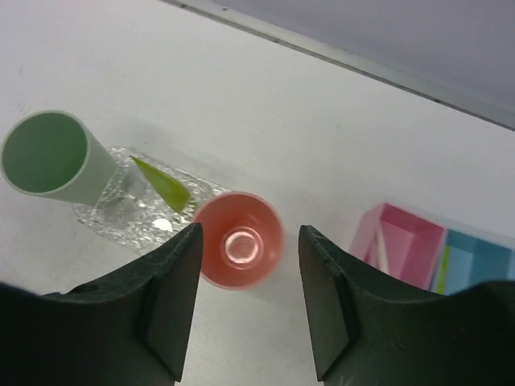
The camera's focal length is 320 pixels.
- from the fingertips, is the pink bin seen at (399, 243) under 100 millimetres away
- no
